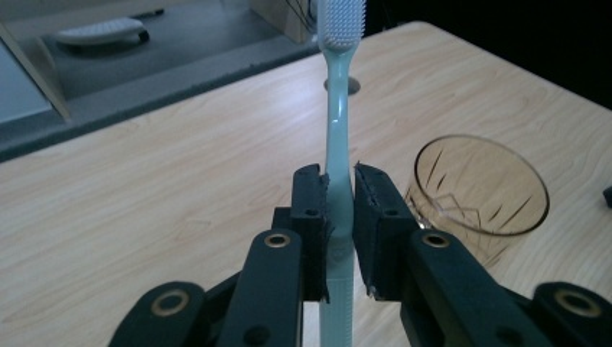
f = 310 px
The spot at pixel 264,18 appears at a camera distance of 184.5cm.
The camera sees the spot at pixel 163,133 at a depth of 35.9cm.
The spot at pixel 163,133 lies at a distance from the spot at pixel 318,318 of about 26.4cm.
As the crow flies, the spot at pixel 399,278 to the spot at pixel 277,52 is 167.0cm.
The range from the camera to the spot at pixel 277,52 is 161.0cm.
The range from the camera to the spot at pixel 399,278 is 8.1cm.
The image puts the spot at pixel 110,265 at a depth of 25.6cm.
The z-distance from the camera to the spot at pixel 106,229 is 27.8cm.
